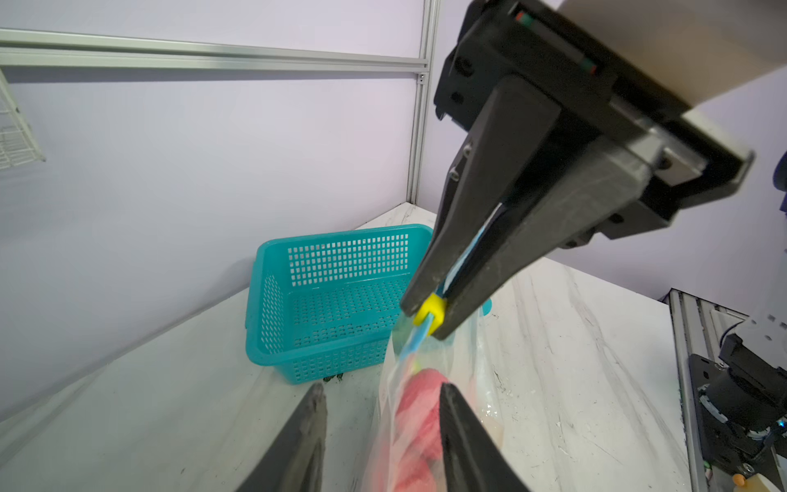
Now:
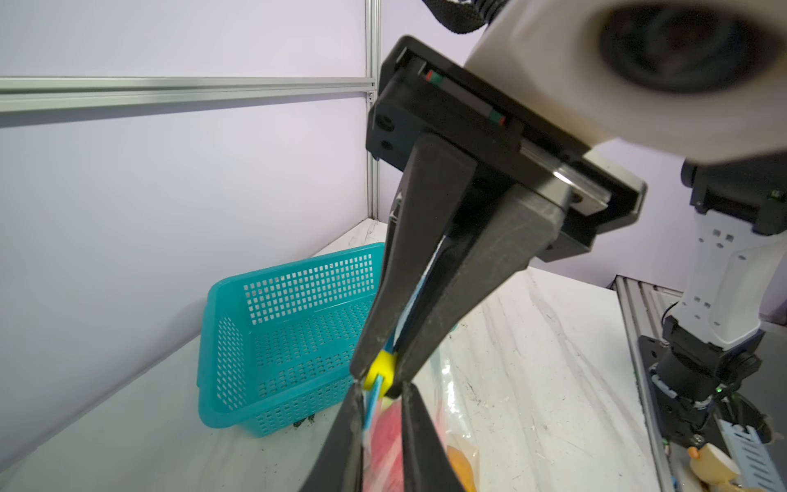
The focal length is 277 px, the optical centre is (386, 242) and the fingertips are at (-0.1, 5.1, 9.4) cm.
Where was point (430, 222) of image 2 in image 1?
[503, 167]
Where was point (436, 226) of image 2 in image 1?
[509, 171]
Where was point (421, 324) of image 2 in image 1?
[478, 270]
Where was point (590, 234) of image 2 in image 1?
[672, 207]
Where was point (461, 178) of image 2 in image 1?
[542, 123]
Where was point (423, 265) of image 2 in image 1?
[488, 210]
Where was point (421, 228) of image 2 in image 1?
[492, 172]
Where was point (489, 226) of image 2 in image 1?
[564, 177]
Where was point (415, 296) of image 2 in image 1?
[475, 242]
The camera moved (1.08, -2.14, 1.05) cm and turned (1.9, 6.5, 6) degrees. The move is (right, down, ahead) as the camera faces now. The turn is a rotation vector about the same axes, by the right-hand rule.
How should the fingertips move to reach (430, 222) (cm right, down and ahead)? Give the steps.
Same point in image 1: (503, 167)
Lens distortion: small
With the camera's turn undone = (503, 167) rotated by (-1.9, -6.5, -6) degrees = (459, 170)
Disparity in y = 170 - 222 = -52 px
Pixels from centre = 170 - 242 = -72 px
Depth = (focal length × move down - pixels from centre × move ahead) / disparity = (277 × (-2.14) - (-72) × 1.05) / (-52) = (-592.78 - (-75.6)) / (-52) = -517.18 / (-52) = 9.9 cm
Right of the camera = (x - centre x) × depth / focal length = (430 - 386) × 9.9 / 277 = 1.6 cm
Down from the camera = (y - centre y) × depth / focal length = (222 - 242) × 9.9 / 277 = -0.7 cm
From the fingertips = (right, down, depth) - fingertips = (1.6, -0.7, 9.9) - (-0.1, 5.1, 9.4) = (1.7, -5.8, 0.5) cm
Between the fingers? no
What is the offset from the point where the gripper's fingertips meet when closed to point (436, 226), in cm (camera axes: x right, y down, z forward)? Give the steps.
Same point in image 1: (509, 171)
Lens distortion: small
With the camera's turn undone = (509, 171) rotated by (-1.9, -6.5, -6) degrees = (465, 173)
Disparity in y = 173 - 226 = -53 px
Pixels from centre = 173 - 242 = -69 px
Depth = (focal length × move down - pixels from centre × move ahead) / disparity = (277 × (-2.14) - (-69) × 1.05) / (-53) = (-592.78 - (-72.45)) / (-53) = -520.33 / (-53) = 9.8 cm
Right of the camera = (x - centre x) × depth / focal length = (436 - 386) × 9.8 / 277 = 1.8 cm
Down from the camera = (y - centre y) × depth / focal length = (226 - 242) × 9.8 / 277 = -0.6 cm
From the fingertips = (right, down, depth) - fingertips = (1.8, -0.6, 9.8) - (-0.1, 5.1, 9.4) = (1.9, -5.7, 0.4) cm
Between the fingers? no
